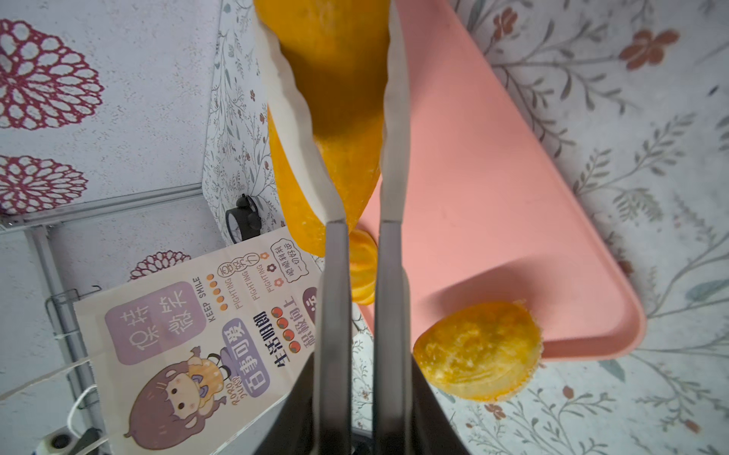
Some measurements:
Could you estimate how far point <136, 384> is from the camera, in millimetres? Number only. 260
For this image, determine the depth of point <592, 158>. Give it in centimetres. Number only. 15.6
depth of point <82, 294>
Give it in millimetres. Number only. 620
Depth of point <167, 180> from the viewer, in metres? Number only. 0.773
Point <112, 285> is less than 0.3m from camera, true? no
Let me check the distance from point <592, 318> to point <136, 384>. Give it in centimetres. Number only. 41.1
